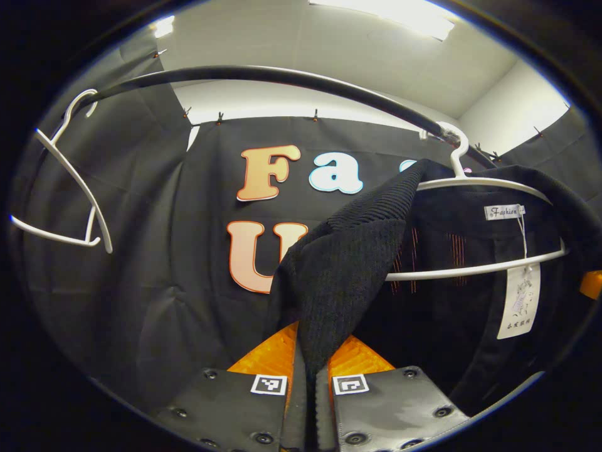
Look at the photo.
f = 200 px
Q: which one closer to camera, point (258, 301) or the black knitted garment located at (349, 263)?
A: The black knitted garment located at (349, 263)
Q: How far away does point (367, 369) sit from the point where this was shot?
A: 7.1 cm
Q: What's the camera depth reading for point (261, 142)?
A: 94.9 cm
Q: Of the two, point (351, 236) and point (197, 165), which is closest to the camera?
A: Point (351, 236)
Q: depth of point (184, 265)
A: 77.3 cm
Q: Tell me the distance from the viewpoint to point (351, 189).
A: 83.5 cm
